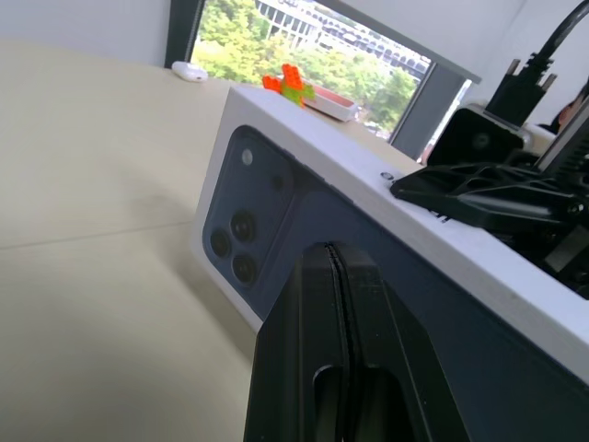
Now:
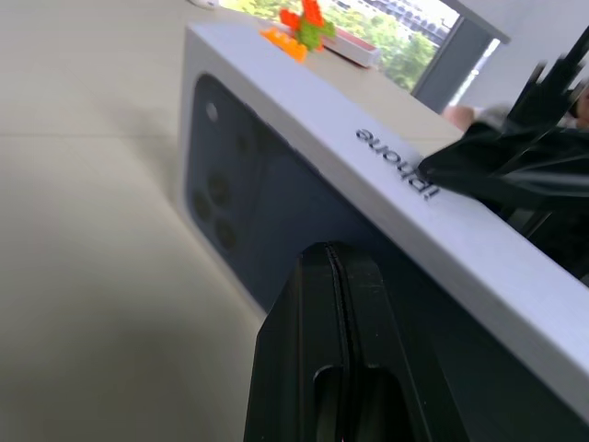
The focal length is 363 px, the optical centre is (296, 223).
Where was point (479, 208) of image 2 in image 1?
hidden
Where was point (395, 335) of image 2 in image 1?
on the gripper
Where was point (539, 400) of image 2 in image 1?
on the gripper
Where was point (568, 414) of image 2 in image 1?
on the gripper
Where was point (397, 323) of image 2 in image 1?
on the gripper
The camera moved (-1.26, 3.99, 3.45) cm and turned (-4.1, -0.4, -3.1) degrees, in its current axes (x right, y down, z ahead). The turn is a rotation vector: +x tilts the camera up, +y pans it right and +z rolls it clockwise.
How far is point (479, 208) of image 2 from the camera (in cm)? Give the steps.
Match in image 1: hidden, so can't triangulate
Estimated depth ~ 10.0 cm
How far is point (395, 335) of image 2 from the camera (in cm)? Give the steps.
Match in image 1: it moves with the camera, so can't triangulate
Estimated depth ~ 6.0 cm
